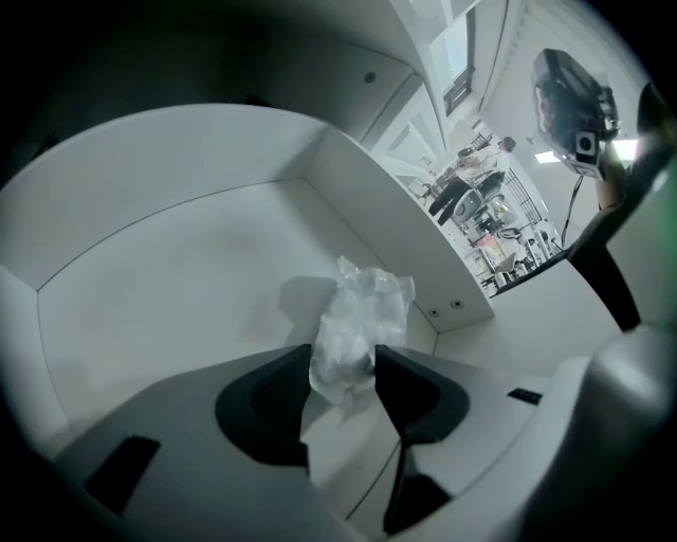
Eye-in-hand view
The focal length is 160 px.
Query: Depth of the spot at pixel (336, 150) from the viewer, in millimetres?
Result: 159mm.
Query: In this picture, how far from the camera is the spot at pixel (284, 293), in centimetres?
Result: 12.1cm.
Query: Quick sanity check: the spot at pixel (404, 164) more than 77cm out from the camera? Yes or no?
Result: No.
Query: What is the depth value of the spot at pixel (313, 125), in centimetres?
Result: 13.7cm.
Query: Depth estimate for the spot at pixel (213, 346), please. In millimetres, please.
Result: 80mm.
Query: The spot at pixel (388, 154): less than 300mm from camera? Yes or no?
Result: Yes.
